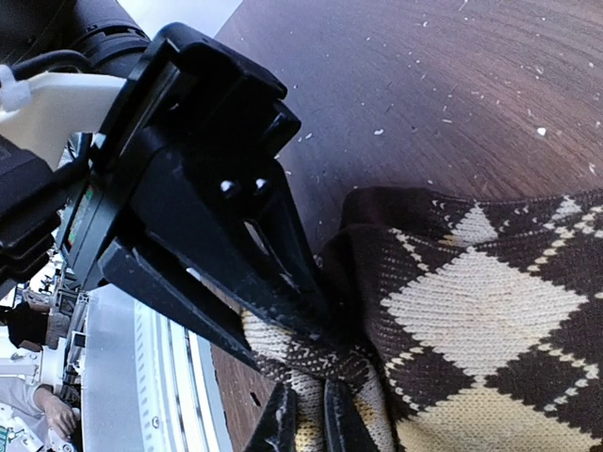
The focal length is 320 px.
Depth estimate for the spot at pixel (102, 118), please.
8.1 cm.

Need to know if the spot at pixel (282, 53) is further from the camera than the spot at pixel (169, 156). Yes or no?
Yes.

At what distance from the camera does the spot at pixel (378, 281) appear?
9.8 cm.

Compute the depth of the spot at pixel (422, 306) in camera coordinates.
8.6 cm.

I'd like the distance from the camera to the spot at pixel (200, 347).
18.7 cm.

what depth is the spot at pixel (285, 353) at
8.2 cm.

